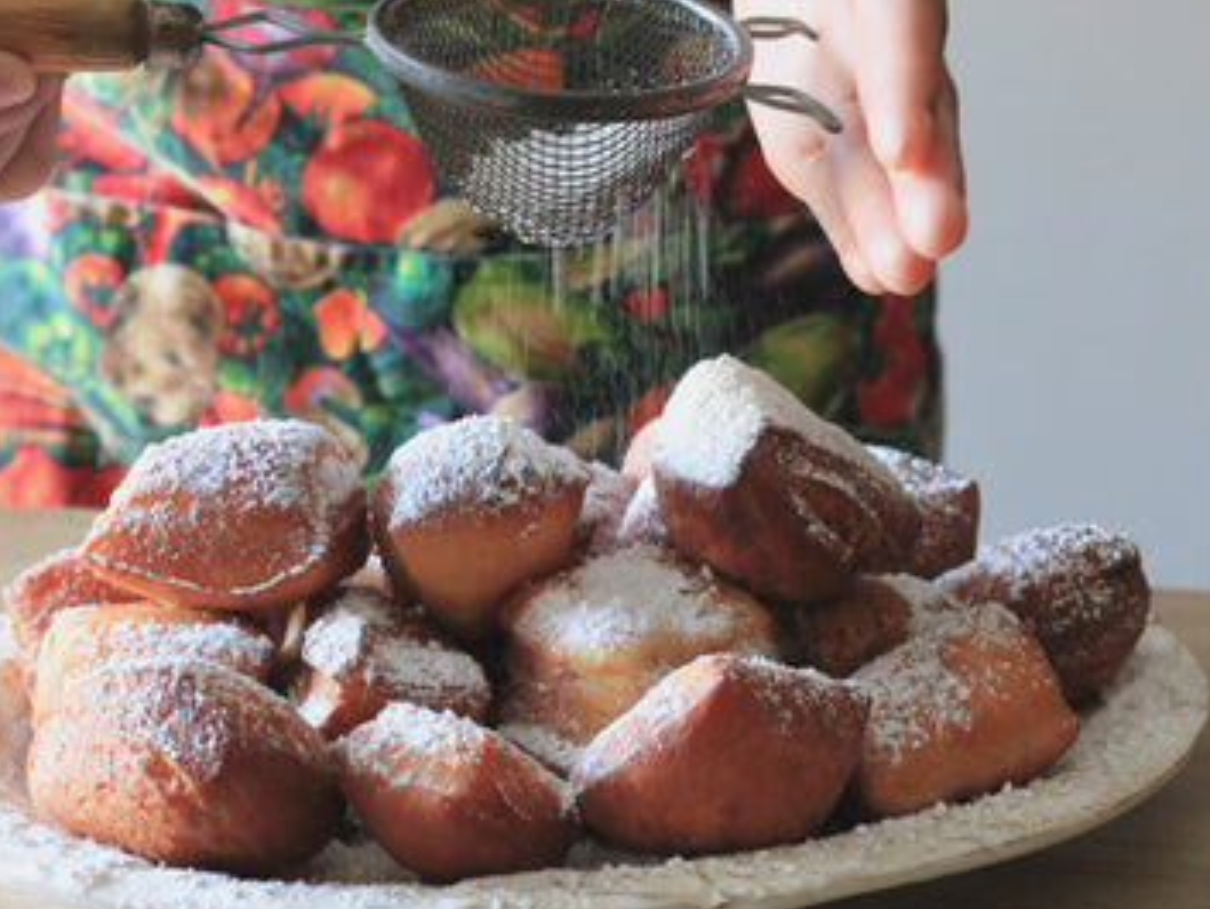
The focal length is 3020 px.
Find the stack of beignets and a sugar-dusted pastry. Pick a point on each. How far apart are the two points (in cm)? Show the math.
Stack of beignets: at (553, 646), depth ~ 71.8 cm
Sugar-dusted pastry: at (186, 770), depth ~ 66.8 cm
Offset in the image plane ~ 8.1 cm
Depth offset = 71.8 - 66.8 = 5.0 cm
Total distance = sqrt(offset in the image plane**2 + depth offset**2) = sqrt(8.1**2 + 5.0**2) = 9.5 cm
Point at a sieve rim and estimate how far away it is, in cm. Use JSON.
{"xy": [560, 97], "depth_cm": 73.4}
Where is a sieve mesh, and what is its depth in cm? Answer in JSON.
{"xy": [557, 90], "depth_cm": 77.6}
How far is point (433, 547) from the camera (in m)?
0.726
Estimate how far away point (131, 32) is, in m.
0.724
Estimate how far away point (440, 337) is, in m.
0.978
